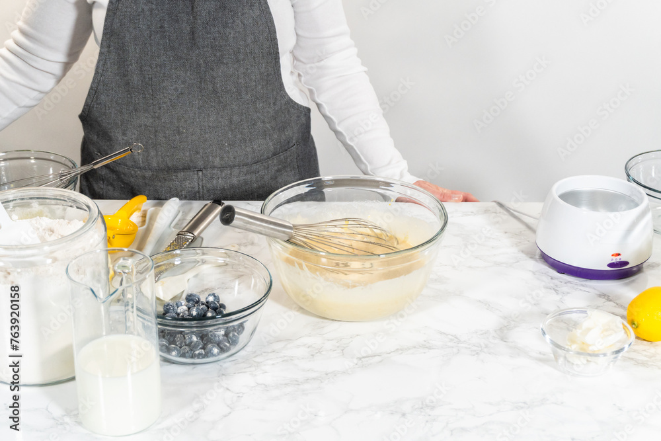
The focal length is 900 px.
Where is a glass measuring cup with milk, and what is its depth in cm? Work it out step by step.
Location: (116, 341)
Edges: (109, 248), (121, 434)
Span in pixels = √((121 - 109)² + (434 - 248)²) = 186 px
Physical span ≈ 17.9 cm
Depth = focal length · physical span / span in pixels = 900 · 17.9 / 186 = 86.6 cm
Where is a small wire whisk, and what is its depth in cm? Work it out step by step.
Location: (316, 233)
Edges: (220, 218), (397, 244)
Span in pixels = √((397 - 220)² + (244 - 218)²) = 179 px
Physical span ≈ 21.7 cm
Depth = focal length · physical span / span in pixels = 900 · 21.7 / 179 = 109.1 cm
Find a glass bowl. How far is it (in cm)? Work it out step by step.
Location: (353, 271)
Edges: (272, 254), (441, 238)
Span in pixels = √((441 - 272)² + (254 - 238)²) = 170 px
Physical span ≈ 19.7 cm
Depth = focal length · physical span / span in pixels = 900 · 19.7 / 170 = 104.3 cm
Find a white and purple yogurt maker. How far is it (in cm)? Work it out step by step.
Location: (595, 227)
Edges: (540, 221), (652, 235)
Span in pixels = √((652 - 540)² + (235 - 221)²) = 113 px
Physical span ≈ 14.0 cm
Depth = focal length · physical span / span in pixels = 900 · 14.0 / 113 = 111.5 cm
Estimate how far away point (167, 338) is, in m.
0.969
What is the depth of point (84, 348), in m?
0.866
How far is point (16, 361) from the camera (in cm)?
92.1
